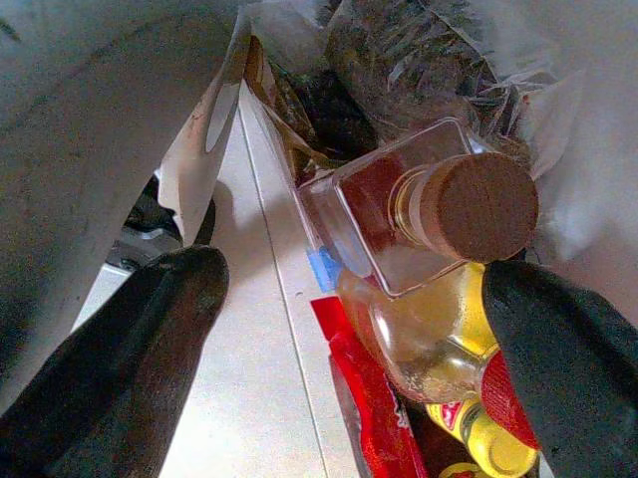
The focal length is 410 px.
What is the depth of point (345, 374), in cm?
27.5
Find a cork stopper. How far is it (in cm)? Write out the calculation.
Pixel: (479, 198)
Endpoints: (419, 207), (537, 207)
Size in the image = 537 − 419 = 118 px
Actual size ≈ 3.0 cm
Depth = focal length × actual size / size in the image = 410 × 3.0 / 118 = 10.4 cm
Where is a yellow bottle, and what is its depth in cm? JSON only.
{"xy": [499, 453], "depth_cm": 19.6}
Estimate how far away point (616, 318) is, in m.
0.07
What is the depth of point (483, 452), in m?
0.20
